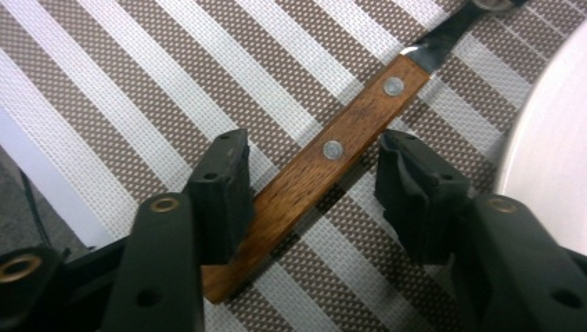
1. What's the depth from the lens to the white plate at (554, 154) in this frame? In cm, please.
7.4 cm
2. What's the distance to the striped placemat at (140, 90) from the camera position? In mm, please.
114 mm
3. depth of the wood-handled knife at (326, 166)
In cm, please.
10.3 cm
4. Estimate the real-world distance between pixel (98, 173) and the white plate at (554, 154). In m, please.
0.139 m
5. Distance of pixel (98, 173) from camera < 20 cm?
Yes
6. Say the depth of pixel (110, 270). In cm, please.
6.6 cm
